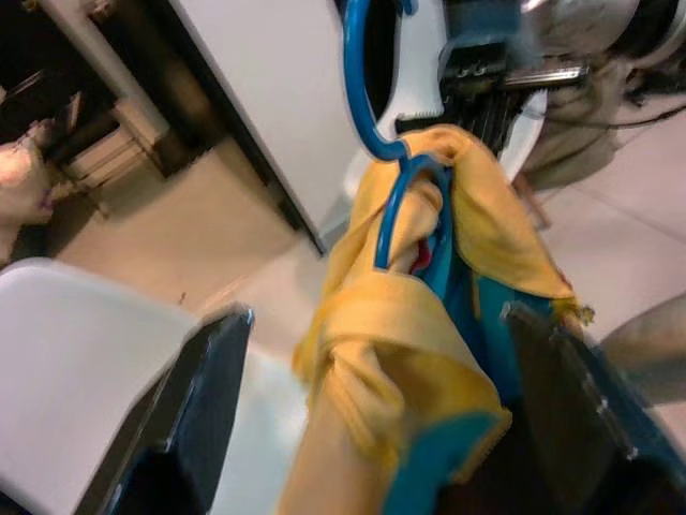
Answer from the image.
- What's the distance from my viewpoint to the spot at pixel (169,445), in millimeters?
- 65 mm
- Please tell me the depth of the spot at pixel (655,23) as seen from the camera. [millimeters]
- 309 mm
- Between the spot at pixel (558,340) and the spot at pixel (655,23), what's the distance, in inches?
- 13.5 in
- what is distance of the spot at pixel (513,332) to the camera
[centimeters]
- 10.8 cm
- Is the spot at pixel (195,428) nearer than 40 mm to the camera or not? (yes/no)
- no
